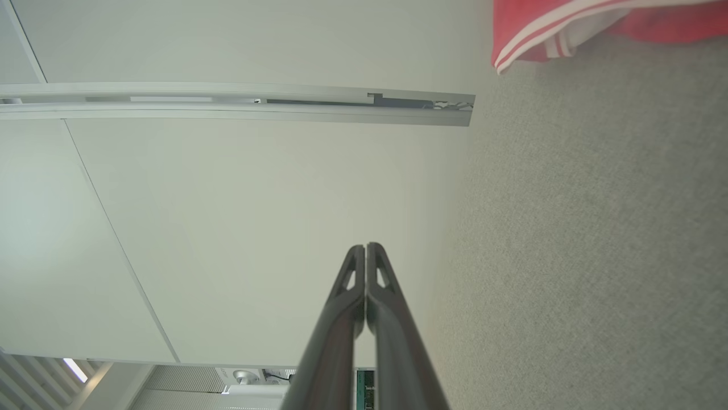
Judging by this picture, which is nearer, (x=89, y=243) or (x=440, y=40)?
(x=440, y=40)

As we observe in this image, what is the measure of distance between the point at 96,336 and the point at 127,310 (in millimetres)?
256

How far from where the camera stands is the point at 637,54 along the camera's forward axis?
0.133m

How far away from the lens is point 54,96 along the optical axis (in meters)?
0.636

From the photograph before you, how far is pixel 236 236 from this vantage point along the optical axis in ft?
2.755

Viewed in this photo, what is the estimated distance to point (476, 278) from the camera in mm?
317

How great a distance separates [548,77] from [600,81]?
0.054m

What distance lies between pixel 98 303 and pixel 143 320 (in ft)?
0.527

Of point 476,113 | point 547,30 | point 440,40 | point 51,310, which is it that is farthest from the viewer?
point 51,310

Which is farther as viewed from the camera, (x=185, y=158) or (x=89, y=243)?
(x=89, y=243)

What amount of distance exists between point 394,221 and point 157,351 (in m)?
1.103

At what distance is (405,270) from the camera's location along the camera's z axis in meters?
0.897

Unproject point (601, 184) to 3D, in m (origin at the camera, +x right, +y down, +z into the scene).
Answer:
(0.135, -0.024, 0.155)

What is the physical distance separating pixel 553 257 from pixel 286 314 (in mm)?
950

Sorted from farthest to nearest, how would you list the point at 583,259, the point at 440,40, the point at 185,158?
the point at 185,158 → the point at 440,40 → the point at 583,259

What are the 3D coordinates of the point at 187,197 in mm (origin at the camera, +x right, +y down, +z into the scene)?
(-487, -85, 776)

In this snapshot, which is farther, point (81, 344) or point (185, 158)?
point (81, 344)

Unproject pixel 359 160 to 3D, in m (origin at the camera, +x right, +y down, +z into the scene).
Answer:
(-0.010, -0.172, 0.720)

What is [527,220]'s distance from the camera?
22.3 centimetres

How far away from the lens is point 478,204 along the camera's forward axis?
0.326 meters

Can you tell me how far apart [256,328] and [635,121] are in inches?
44.62

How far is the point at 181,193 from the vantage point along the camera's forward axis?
0.771 metres

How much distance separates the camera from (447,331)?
16.55 inches
